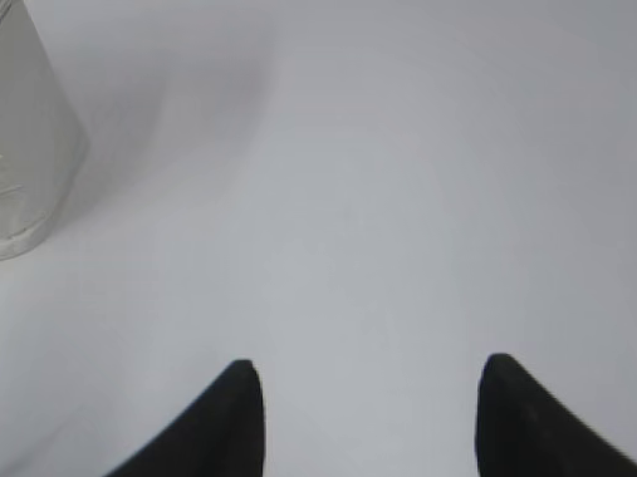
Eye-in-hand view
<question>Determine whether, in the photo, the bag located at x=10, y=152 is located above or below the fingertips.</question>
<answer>above</answer>
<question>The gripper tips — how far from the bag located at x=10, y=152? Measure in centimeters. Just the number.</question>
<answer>32.7</answer>
